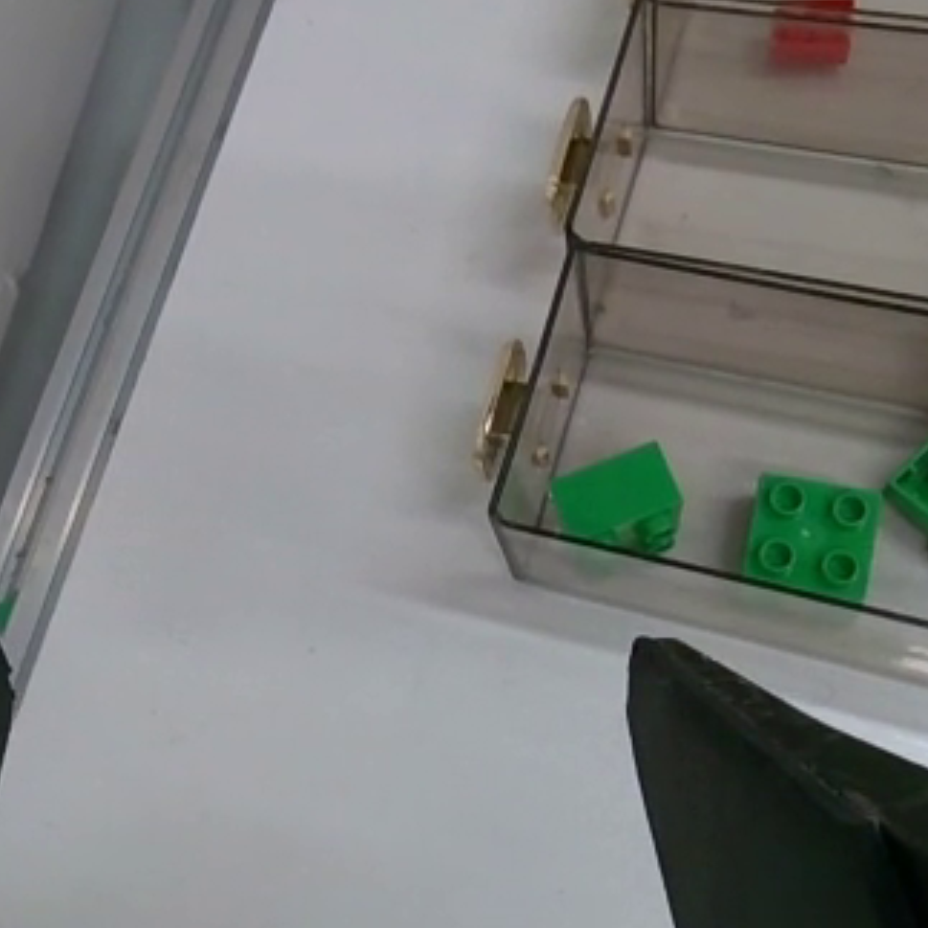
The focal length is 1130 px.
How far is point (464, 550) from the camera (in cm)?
33.9
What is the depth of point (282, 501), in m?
0.357
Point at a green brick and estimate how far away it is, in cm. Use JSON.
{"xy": [814, 530], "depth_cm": 29.9}
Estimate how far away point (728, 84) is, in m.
0.363
